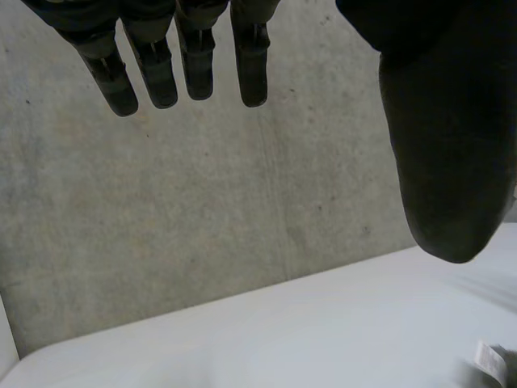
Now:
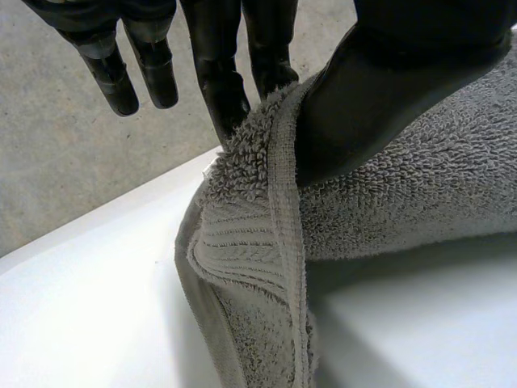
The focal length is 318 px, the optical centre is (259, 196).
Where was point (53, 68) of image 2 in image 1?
[151, 194]
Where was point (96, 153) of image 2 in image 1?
[160, 270]
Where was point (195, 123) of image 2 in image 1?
[254, 260]
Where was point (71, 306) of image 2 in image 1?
out of view
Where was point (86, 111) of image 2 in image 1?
[164, 232]
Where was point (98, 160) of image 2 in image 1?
[159, 276]
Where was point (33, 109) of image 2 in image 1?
[123, 223]
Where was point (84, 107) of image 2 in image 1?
[164, 229]
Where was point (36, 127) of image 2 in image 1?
[120, 238]
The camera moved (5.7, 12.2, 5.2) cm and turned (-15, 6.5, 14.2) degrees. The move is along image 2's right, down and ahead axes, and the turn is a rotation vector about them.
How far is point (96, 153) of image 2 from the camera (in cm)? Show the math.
In image 1: (160, 270)
Lens distortion: small
Corrected for the turn = (160, 270) rotated by (15, -6.5, -14.2) degrees = (135, 214)
Shift in y = 214 - 153 = 61 px
Pixels from centre = 214 - 196 = 18 px
Depth = (focal length * move down - pixels from centre * move ahead) / shift = (318 * 12.2 - 18 * 5.2) / 61 = (3879.6 - 93.6) / 61 = 3786 / 61 = 62.1 cm
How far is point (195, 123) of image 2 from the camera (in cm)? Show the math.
In image 1: (254, 260)
Lens distortion: small
Corrected for the turn = (254, 260) rotated by (15, -6.5, -14.2) degrees = (224, 181)
Shift in y = 181 - 123 = 58 px
Pixels from centre = 181 - 196 = -15 px
Depth = (focal length * move down - pixels from centre * move ahead) / shift = (318 * 12.2 - (-15) * 5.2) / 58 = (3879.6 - (-78)) / 58 = 3957.6 / 58 = 68.2 cm
